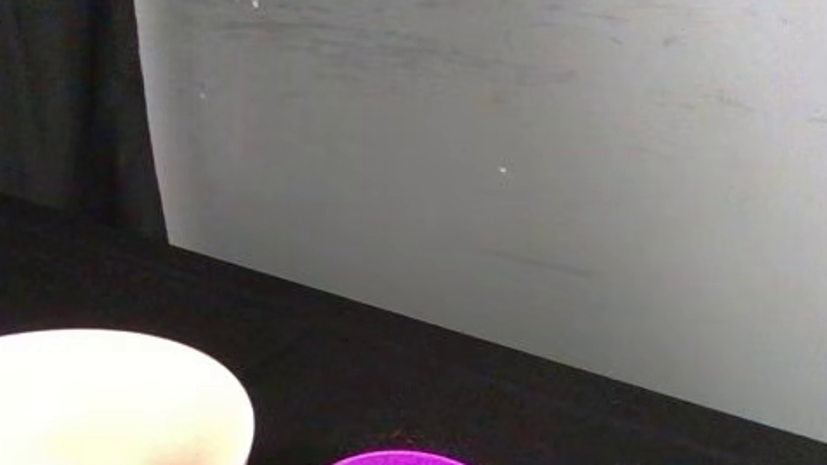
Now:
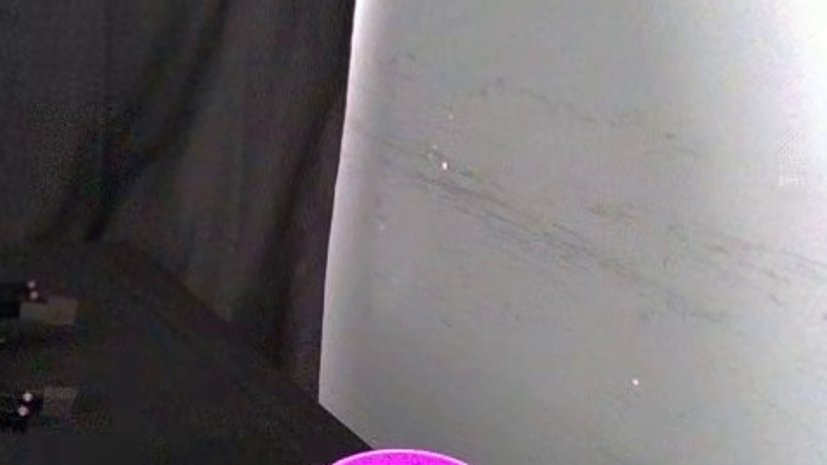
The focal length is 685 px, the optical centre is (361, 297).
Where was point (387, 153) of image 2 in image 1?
[188, 9]
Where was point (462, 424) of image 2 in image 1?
[338, 278]
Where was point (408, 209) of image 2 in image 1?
[226, 65]
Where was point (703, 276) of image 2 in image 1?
[545, 39]
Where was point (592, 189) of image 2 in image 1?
out of view
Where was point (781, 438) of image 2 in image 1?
[647, 176]
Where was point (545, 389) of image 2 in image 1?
[415, 210]
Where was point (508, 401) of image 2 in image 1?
[381, 236]
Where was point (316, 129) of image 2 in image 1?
out of view
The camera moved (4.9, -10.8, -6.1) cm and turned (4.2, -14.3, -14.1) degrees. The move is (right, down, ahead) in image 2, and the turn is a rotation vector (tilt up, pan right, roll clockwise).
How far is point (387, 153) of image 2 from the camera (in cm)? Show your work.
Match in image 1: (188, 9)
Lens distortion: small
Without the rotation = (188, 9) rotated by (-4.2, 14.3, 14.1) degrees = (428, 60)
Disparity in y = 60 - 153 = -93 px
Pixels from centre = 60 - 297 = -237 px
Depth = (focal length * move down - pixels from centre * move ahead) / disparity = (685 * (-10.8) - (-237) * (-6.1)) / (-93) = (-7398 - 1445.7) / (-93) = -8843.7 / (-93) = 95.1 cm
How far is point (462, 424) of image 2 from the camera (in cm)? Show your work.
Match in image 1: (338, 278)
Lens distortion: small
Without the rotation = (338, 278) rotated by (-4.2, 14.3, 14.1) degrees = (509, 344)
Disparity in y = 344 - 424 = -80 px
Pixels from centre = 344 - 297 = 47 px
Depth = (focal length * move down - pixels from centre * move ahead) / disparity = (685 * (-10.8) - 47 * (-6.1)) / (-80) = (-7398 - (-286.7)) / (-80) = -7111.3 / (-80) = 88.9 cm
